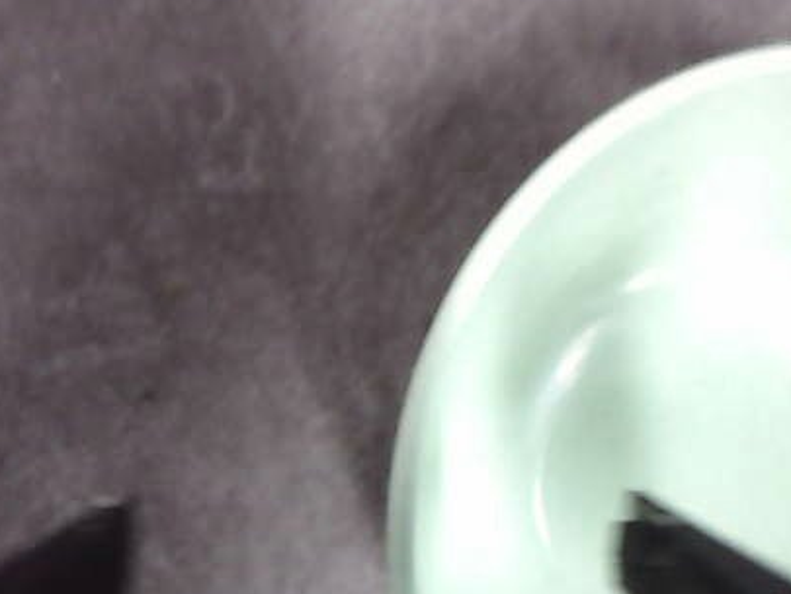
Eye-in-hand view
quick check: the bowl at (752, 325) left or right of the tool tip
Right.
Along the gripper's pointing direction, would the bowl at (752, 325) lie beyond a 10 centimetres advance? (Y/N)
N.
